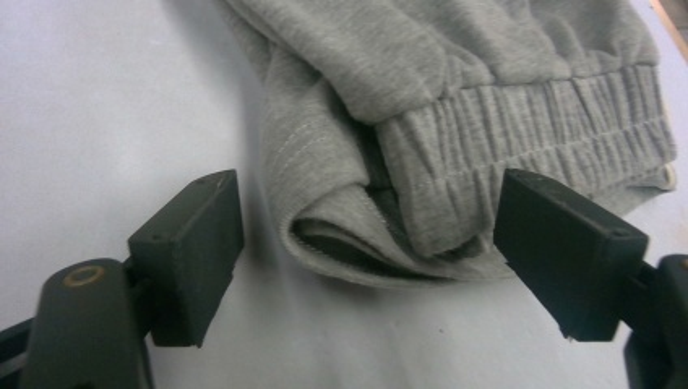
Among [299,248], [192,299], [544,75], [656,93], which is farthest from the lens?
[656,93]

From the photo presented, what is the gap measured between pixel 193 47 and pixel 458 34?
0.084 m

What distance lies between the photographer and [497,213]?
0.097 metres

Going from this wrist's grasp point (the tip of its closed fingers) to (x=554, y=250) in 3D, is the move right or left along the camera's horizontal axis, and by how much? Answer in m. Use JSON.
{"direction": "right", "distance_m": 0.036}

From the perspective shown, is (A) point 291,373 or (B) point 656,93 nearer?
(A) point 291,373

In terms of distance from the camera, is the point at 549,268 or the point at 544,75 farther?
the point at 544,75

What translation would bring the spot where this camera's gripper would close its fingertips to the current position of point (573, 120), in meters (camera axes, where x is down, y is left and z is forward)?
(-0.033, -0.073, 0.012)

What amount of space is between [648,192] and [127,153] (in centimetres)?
23.9

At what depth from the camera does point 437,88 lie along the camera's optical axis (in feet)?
0.307

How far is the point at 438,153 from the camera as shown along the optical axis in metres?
0.095

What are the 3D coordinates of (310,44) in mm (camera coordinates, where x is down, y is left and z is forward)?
(-39, 8, 91)

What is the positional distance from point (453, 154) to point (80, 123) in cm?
10.1

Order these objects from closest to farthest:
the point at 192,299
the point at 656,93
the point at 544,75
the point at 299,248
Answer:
the point at 192,299 → the point at 299,248 → the point at 544,75 → the point at 656,93

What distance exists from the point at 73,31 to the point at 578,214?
0.451 ft

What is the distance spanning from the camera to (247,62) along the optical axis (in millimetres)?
120

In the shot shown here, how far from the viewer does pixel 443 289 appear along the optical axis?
0.121 metres

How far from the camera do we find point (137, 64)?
0.105m

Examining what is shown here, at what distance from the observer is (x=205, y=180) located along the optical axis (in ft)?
0.276

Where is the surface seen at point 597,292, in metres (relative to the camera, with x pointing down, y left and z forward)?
(0.018, -0.047, 0.065)

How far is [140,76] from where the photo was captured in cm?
10.4

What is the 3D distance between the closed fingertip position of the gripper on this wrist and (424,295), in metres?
0.033

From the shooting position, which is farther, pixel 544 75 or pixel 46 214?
pixel 544 75

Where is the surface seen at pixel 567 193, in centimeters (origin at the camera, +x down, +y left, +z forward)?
(0.0, -4.9, 7.7)

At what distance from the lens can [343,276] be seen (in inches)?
3.61

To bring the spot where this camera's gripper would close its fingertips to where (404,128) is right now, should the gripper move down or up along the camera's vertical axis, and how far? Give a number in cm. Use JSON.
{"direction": "up", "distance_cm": 2.4}

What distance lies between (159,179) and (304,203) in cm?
4.5

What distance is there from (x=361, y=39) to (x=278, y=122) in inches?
1.23
